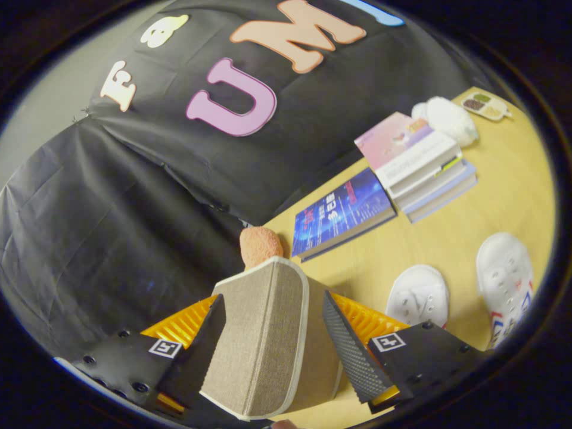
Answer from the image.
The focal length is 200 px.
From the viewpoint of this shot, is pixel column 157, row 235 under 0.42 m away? no
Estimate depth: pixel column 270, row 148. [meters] Roughly 0.703 m.
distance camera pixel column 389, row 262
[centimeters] Its depth is about 30.9 cm.
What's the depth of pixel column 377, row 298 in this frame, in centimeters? It's roughly 27.8 cm from the lens.
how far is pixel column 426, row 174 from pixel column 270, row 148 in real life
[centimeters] Roughly 57.2 cm in a straight line.
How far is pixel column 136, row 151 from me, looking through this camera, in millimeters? It's about 762 mm away.
